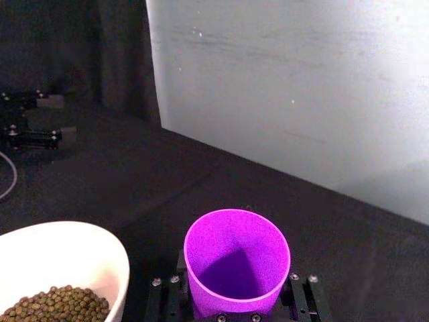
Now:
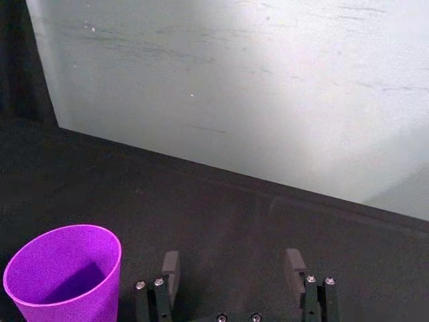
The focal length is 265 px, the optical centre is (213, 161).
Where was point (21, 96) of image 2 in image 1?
[134, 96]
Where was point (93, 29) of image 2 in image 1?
[200, 34]
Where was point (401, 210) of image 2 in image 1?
out of view
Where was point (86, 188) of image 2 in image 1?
[199, 196]
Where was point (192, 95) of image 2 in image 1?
[292, 101]
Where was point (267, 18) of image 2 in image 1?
[396, 19]
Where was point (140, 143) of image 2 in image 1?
[232, 145]
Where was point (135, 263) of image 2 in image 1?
hidden
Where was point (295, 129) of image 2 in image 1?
[414, 145]
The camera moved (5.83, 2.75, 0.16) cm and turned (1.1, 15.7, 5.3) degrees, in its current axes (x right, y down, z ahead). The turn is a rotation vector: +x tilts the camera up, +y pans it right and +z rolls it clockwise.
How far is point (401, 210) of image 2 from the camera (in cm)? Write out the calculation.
Same point in image 1: out of view, so can't triangulate
Estimated depth ≈ 68.0 cm
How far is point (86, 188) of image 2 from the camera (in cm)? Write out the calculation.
Same point in image 1: (199, 196)
Lens distortion: small
Corrected for the turn = (199, 196) rotated by (-1.1, -15.7, -5.3) degrees = (127, 208)
Disparity in x = 127 - 86 = 41 px
Pixels from centre = 127 - 213 = -86 px
Depth = (focal length · move right - pixels from centre · move ahead) / disparity = (265 · 5.83 - (-86) · 0.16) / 41 = (1544.95 - (-13.76)) / 41 = 1558.71 / 41 = 38.0 cm
